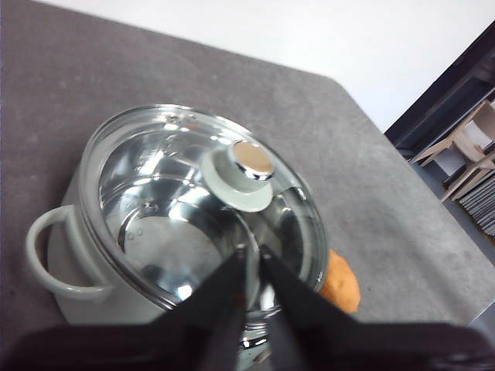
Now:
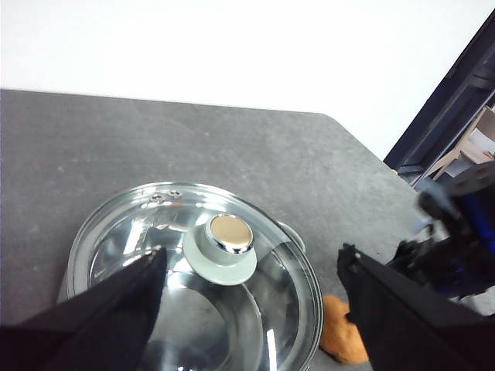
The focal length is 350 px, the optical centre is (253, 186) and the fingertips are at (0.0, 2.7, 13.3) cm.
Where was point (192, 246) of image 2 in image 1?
[211, 169]
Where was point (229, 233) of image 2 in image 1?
[251, 159]
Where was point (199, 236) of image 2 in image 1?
[219, 160]
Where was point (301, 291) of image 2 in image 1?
[306, 235]
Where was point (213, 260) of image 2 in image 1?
[230, 184]
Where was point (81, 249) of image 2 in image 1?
[94, 153]
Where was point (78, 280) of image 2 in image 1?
[90, 182]
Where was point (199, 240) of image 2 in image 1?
[218, 164]
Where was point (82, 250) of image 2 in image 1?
[96, 152]
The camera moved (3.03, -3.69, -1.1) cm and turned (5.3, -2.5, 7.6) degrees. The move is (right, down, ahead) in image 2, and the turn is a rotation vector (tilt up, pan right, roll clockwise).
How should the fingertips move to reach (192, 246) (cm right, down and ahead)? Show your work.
Same point in image 1: (211, 169)
Lens distortion: small
Without the rotation = (211, 169) rotated by (-5.3, 2.5, -7.6) degrees = (227, 206)
Shift in y = 206 − 246 = -40 px
Pixels from centre = 206 − 186 = 20 px
Depth = (focal length × move down − pixels from centre × move ahead) / shift = (350 × (-3.69) − 20 × (-1.1)) / (-40) = (-1291.5 − (-22)) / (-40) = -1269.5 / (-40) = 31.7 cm
Right of the camera = (x − centre x) × depth / focal length = (192 − 253) × 31.7 / 350 = -5.5 cm
Down from the camera = (y − centre y) × depth / focal length = (246 − 186) × 31.7 / 350 = 5.4 cm
Offset = (right, down, depth) − fingertips = (-5.5, 5.4, 31.7) − (0.0, 2.7, 13.3) = (-5.5, 2.7, 18.4) cm
Between the fingers? no
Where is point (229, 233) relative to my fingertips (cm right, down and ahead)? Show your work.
Same point in image 1: (251, 159)
Lens distortion: small
Without the rotation = (251, 159) rotated by (-5.3, 2.5, -7.6) degrees = (265, 191)
Shift in y = 191 − 233 = -42 px
Pixels from centre = 191 − 186 = 5 px
Depth = (focal length × move down − pixels from centre × move ahead) / shift = (350 × (-3.69) − 5 × (-1.1)) / (-42) = (-1291.5 − (-5.5)) / (-42) = -1286 / (-42) = 30.6 cm
Right of the camera = (x − centre x) × depth / focal length = (229 − 253) × 30.6 / 350 = -2.1 cm
Down from the camera = (y − centre y) × depth / focal length = (233 − 186) × 30.6 / 350 = 4.1 cm
Offset = (right, down, depth) − fingertips = (-2.1, 4.1, 30.6) − (0.0, 2.7, 13.3) = (-2.1, 1.4, 17.3) cm
Between the fingers? no
